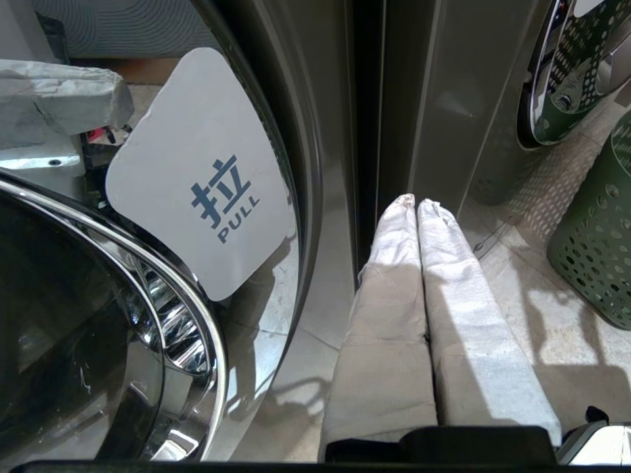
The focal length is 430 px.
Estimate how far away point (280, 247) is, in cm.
20.4
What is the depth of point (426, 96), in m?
0.264
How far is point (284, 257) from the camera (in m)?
0.213
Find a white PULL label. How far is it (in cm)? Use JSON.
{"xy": [196, 186], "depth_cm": 13.9}
